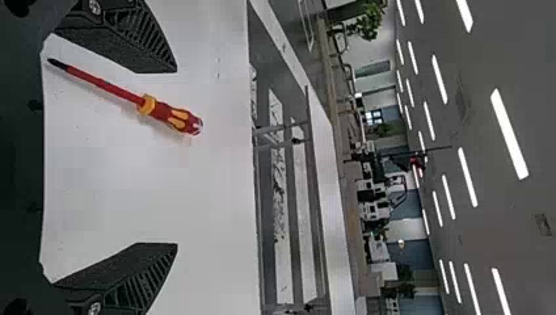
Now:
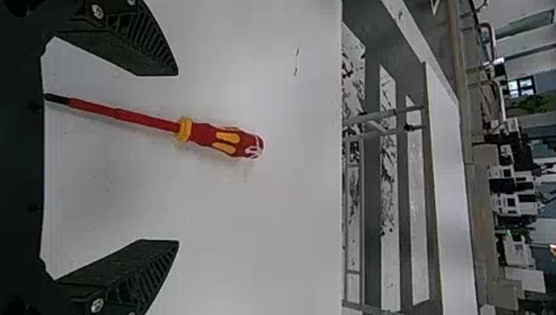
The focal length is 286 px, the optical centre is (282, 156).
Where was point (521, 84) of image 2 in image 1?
[374, 115]
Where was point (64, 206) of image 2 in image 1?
[62, 150]
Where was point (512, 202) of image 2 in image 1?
[373, 209]
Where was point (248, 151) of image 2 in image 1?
[195, 125]
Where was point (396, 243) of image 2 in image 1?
[287, 249]
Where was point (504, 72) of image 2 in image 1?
[362, 105]
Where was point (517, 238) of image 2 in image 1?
[377, 237]
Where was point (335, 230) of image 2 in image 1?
[250, 204]
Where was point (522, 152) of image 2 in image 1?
[377, 168]
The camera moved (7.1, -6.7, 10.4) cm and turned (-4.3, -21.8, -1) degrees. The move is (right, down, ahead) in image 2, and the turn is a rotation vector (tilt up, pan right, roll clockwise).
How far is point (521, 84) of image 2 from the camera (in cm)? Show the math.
Same point in image 1: (374, 115)
Lens distortion: small
Corrected for the turn = (374, 115) rotated by (4.3, 21.8, 1) degrees = (523, 83)
Parallax in x = 523 - 521 = 2 px, too small to triangulate
Depth by eye ≈ 1048.9 cm
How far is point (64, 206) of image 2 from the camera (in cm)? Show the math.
Same point in image 1: (62, 150)
Lens distortion: small
Corrected for the turn = (62, 150) rotated by (4.3, 21.8, 1) degrees = (201, 129)
Parallax in x = 201 - 64 = 137 px
Pixels from centre = 201 - 282 = -81 px
Depth = (focal length · move right - pixels from centre · move ahead) / parallax = (286 · 7.1 - (-81) · 10.4) / 137 = (2030.6 - (-842.4)) / 137 = 2873 / 137 = 21.0 cm
